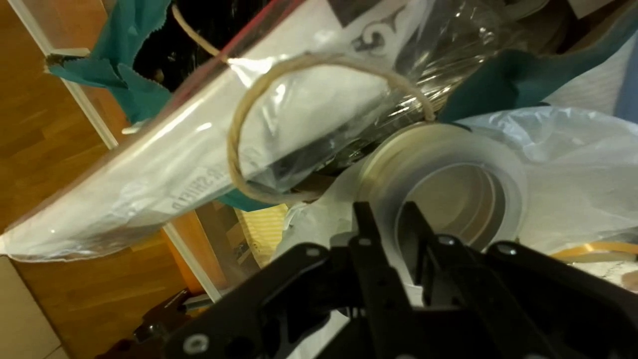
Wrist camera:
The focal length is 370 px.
Measured point to point, point x=245, y=129 and the ribbon at x=448, y=144 are 93mm apart.
Relative to the camera, the ribbon at x=448, y=144 sits at a depth of 163mm.
Looking at point x=151, y=228 and point x=163, y=145, the one further back is point x=151, y=228.
The range from the camera to point x=62, y=275 is 1869mm.
Relative to the camera, point x=283, y=286 sits at a depth of 102mm.
The scene depth at point x=245, y=129 is 119mm.
Of point x=276, y=268 and point x=415, y=319, the camera is closer to point x=415, y=319.
A straight line from point x=163, y=145 to point x=283, y=286 would be 60mm long.
